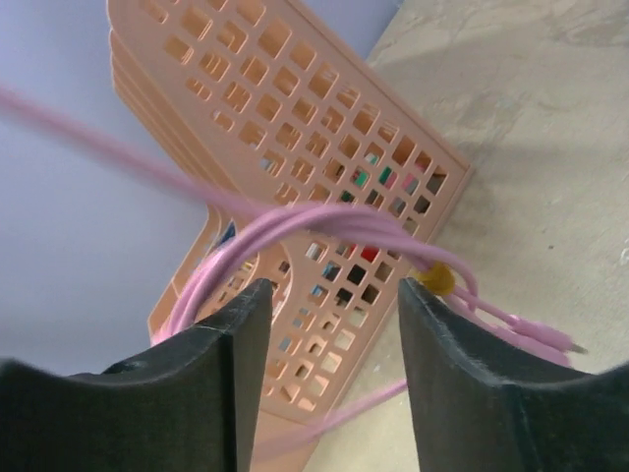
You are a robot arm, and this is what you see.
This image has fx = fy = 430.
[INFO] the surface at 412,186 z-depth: 33.9 cm
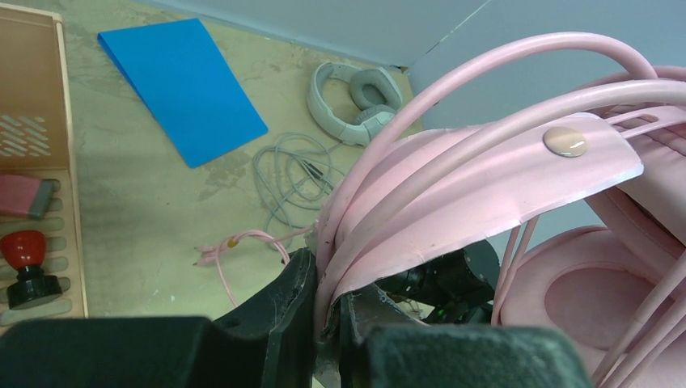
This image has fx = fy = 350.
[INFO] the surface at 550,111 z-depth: 8.1 cm
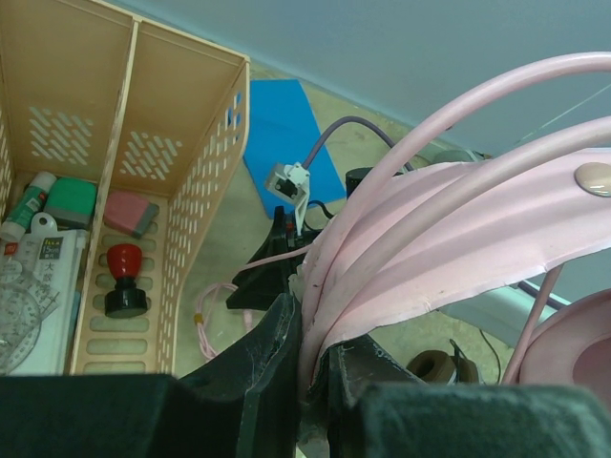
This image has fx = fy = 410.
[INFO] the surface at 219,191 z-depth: 34.0 cm
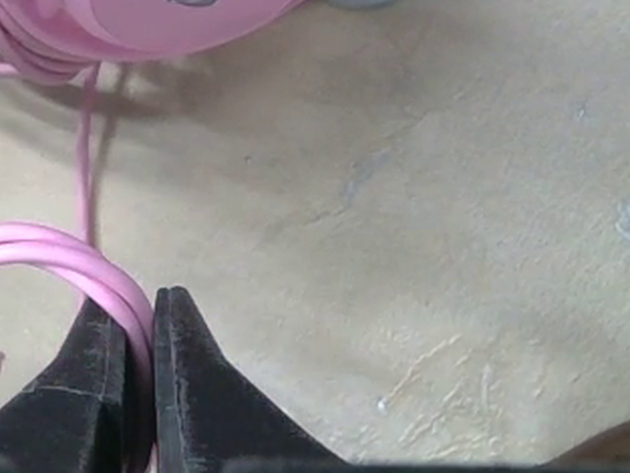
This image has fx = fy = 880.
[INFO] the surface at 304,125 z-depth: 25.9 cm
